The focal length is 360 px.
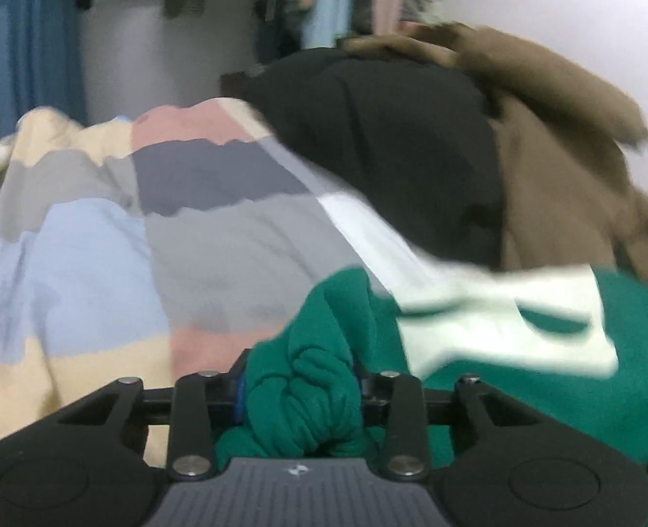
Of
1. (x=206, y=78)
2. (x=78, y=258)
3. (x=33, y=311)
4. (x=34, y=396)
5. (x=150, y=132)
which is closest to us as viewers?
(x=34, y=396)

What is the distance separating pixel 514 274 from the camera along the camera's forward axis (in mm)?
289

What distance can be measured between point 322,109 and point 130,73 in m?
1.795

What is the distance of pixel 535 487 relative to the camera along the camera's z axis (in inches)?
1.85

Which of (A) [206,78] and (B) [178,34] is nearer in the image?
(B) [178,34]

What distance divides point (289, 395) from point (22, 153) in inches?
20.12

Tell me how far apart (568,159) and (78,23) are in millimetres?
2059

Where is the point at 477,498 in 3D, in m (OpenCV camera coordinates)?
(0.027, 0.039, 0.048)

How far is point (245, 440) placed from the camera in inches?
3.74

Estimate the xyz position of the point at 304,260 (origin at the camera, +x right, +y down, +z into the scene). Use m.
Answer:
(-0.016, -0.002, 0.298)

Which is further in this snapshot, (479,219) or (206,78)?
(206,78)

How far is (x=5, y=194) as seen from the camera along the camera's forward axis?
291mm

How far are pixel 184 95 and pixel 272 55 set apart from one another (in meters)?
0.729

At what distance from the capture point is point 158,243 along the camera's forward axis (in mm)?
282

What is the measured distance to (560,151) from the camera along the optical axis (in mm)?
303

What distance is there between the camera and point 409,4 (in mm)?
1362

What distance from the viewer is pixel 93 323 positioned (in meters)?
0.205

